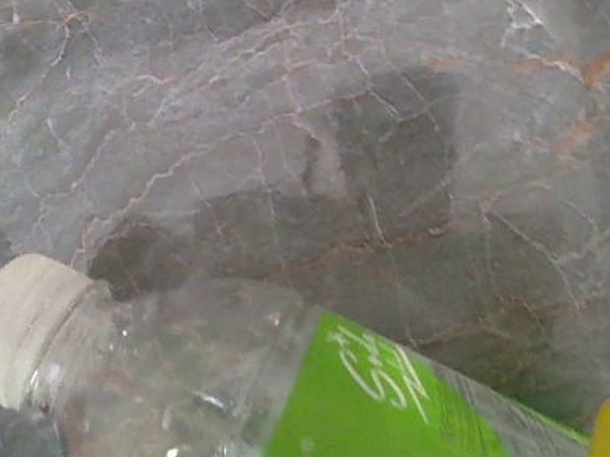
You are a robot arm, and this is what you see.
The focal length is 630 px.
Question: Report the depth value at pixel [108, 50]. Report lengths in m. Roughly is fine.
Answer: 0.16

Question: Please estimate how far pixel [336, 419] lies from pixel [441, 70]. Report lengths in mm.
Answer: 83

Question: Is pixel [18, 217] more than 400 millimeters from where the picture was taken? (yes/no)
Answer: No

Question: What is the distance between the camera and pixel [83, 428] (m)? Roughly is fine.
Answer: 0.12

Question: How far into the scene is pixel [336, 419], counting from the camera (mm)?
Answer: 110

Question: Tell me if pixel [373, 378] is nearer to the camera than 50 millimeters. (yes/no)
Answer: No

